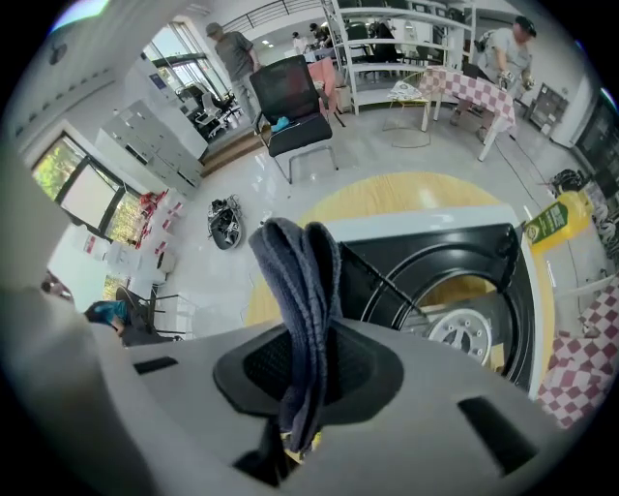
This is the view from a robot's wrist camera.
Q: Which one is closer to the lens, the spot at pixel [243, 184] or the spot at pixel [190, 275], in this image? Answer in JSON.
A: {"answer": "spot at pixel [190, 275]"}
Q: Depth to the spot at pixel [186, 172], please. Use feet. Answer in JSON.
A: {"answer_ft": 6.2}
Q: Any idea how far the spot at pixel [213, 299] is from the spot at pixel [256, 211] (feet)? Answer in JSON.
A: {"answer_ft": 3.1}
Q: Distance of the spot at pixel [190, 275] relative to the spot at pixel [294, 117] (feet)? Answer in JSON.
A: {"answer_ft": 6.4}
